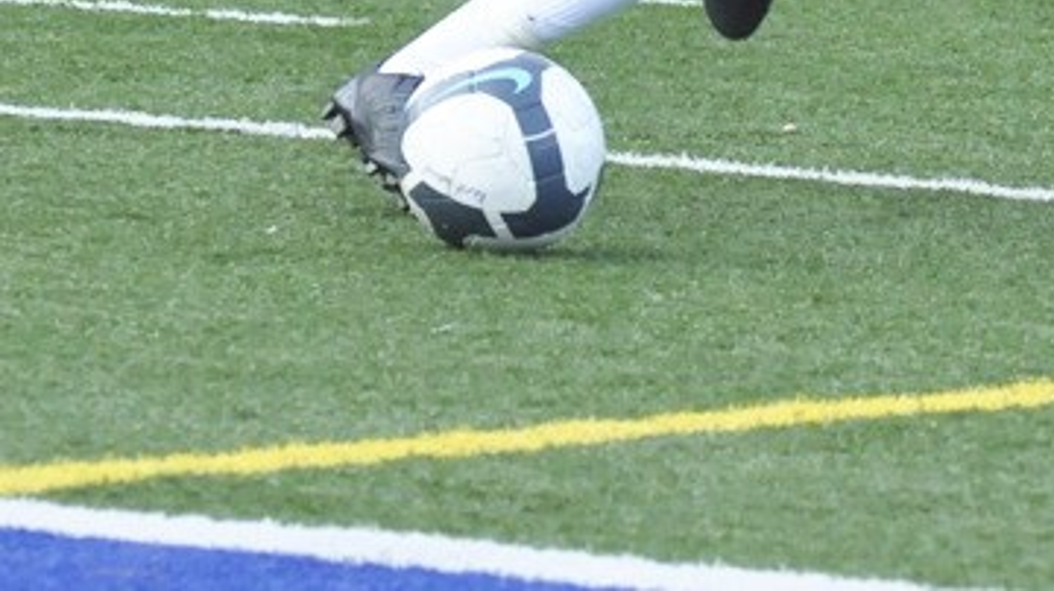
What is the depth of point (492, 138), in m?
12.234
